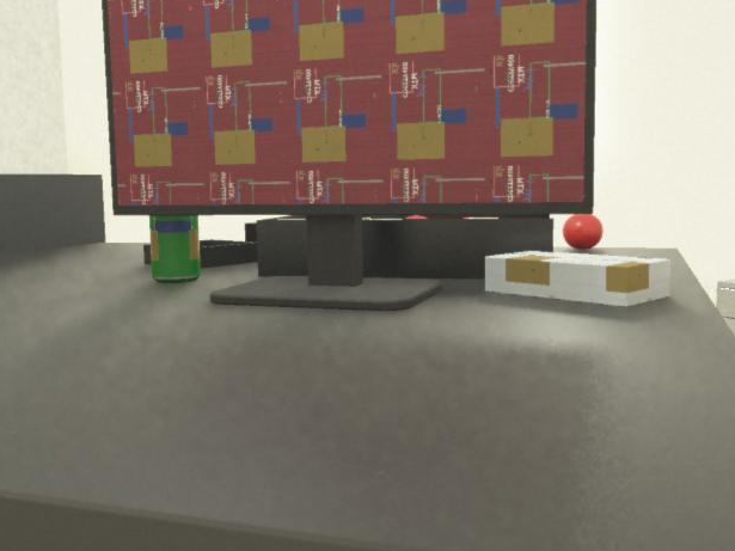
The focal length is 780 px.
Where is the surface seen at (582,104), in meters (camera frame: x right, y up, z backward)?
(0.202, 0.161, -0.740)

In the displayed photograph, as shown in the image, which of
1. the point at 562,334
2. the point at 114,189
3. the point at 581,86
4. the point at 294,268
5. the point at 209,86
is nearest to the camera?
the point at 562,334

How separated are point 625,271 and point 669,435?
0.39 m

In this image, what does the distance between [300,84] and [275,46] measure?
5.0cm

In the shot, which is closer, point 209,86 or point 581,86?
point 581,86

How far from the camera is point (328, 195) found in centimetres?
83.4

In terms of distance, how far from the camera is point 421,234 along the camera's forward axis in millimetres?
984

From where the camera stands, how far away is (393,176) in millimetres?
808

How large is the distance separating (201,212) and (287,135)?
0.14 metres

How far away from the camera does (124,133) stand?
908mm

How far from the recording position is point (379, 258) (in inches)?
39.37

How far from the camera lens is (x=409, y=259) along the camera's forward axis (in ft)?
3.25

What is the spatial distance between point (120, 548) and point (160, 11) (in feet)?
2.34

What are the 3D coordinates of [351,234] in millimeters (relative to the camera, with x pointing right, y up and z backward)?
(-17, 44, -841)

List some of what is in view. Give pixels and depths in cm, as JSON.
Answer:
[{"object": "monitor", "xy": [349, 106], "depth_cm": 81.5}, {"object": "box", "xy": [579, 277], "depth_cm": 77.9}, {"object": "jar", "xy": [175, 248], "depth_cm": 97.2}]

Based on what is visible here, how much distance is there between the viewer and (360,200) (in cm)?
82.3

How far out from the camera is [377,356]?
1.809 feet

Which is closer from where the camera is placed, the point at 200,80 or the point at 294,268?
the point at 200,80
